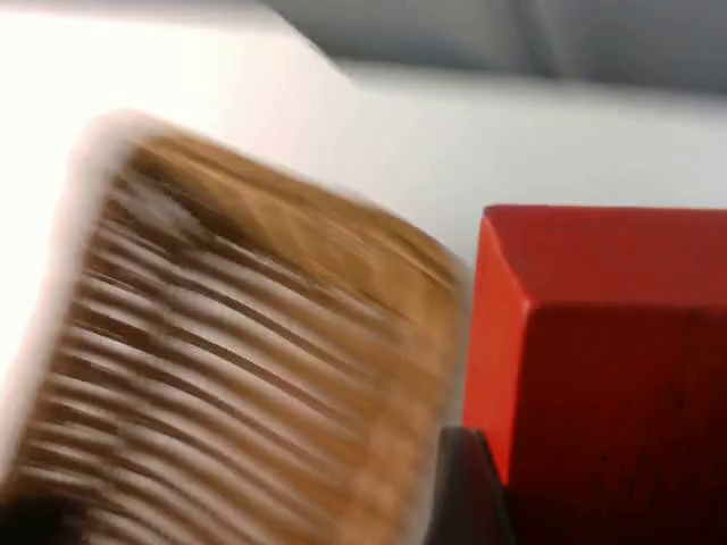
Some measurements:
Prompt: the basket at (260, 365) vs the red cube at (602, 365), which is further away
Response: the basket

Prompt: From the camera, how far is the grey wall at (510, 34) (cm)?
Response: The depth is 41.4cm.

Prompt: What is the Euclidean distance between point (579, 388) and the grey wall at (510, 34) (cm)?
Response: Estimated: 36.0cm.

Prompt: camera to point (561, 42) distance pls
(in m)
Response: Roughly 0.409m from the viewpoint.

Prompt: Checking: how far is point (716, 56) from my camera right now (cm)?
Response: That's 39.3cm.

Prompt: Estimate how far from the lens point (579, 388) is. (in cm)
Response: Close to 10.0cm.

